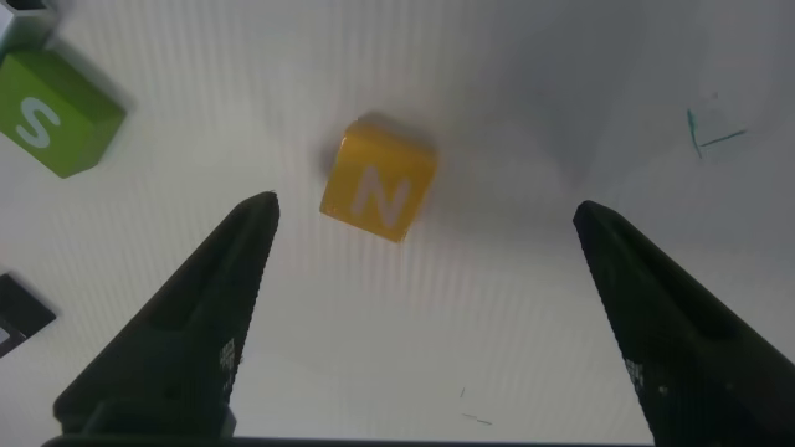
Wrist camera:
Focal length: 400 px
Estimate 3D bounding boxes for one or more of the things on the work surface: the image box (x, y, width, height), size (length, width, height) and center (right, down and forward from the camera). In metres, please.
orange letter block: [320, 122, 116, 120]; [0.030, 0.029, 0.016]; [-0.006, -0.014, 0.131] m

